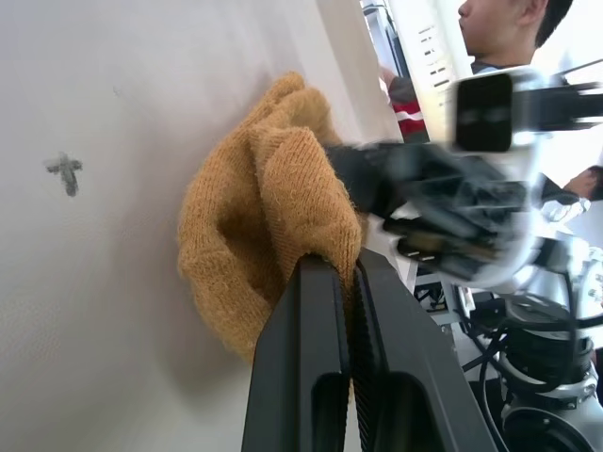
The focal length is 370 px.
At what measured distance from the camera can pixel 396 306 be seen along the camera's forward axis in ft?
0.23

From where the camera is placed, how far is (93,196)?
3.31 inches

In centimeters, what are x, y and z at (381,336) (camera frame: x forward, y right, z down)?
(6.4, 1.3, 1.9)

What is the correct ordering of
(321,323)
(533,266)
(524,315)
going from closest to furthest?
1. (321,323)
2. (533,266)
3. (524,315)

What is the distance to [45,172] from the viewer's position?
7.6 cm

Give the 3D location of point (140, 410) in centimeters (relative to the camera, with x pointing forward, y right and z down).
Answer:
(8.0, -3.5, 4.0)

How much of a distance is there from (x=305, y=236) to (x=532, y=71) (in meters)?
0.16

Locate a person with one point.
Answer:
[505, 33]

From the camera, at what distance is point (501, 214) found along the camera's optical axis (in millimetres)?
158

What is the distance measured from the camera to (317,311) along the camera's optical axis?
0.221ft

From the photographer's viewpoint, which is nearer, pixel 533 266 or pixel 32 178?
pixel 32 178

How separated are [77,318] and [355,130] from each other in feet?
0.96

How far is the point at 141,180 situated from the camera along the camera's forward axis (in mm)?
95

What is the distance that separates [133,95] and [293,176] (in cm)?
5.1

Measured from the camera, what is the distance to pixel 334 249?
83 mm

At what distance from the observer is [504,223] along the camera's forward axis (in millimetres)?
163

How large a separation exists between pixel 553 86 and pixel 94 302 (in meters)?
0.21

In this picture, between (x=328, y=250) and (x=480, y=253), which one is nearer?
(x=328, y=250)
